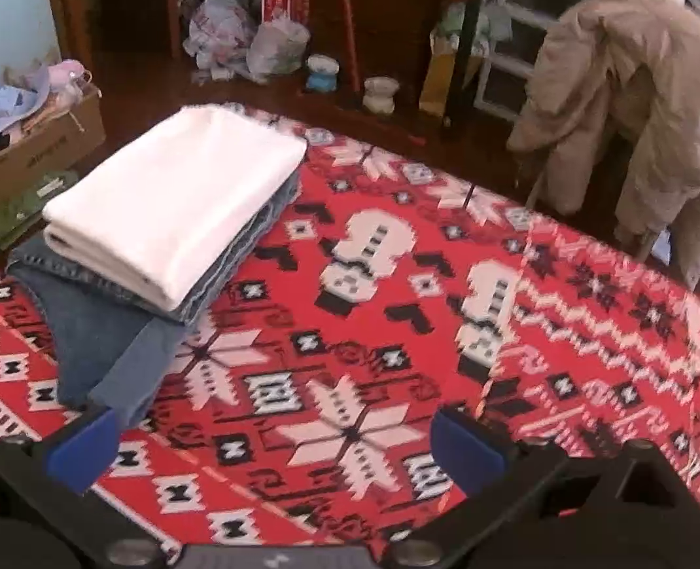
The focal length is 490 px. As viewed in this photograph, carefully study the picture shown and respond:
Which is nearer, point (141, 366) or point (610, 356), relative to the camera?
point (141, 366)

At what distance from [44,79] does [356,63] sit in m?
1.034

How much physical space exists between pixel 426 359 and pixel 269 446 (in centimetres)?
14.5

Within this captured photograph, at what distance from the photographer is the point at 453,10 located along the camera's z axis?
1452 mm

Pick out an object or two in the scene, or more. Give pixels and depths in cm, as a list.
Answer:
- folded white garment [188,196]: 39.8 cm

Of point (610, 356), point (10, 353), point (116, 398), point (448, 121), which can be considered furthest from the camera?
point (448, 121)

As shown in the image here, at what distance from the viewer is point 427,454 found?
1.099 feet

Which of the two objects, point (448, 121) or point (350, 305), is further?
point (448, 121)

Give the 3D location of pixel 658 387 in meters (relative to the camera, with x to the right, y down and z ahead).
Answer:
(0.306, 0.096, 0.398)

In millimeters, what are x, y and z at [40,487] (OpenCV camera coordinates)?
(-47, 32, 59)

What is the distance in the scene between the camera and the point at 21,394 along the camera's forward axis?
12.17 inches

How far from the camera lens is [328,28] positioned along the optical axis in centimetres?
162.5

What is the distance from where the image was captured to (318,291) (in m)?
0.421

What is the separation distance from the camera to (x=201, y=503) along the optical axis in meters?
0.287

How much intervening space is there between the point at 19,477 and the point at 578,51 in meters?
1.092

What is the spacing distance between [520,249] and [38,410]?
47.9 cm

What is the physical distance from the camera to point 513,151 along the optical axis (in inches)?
47.30

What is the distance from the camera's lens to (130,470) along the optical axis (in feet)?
0.956
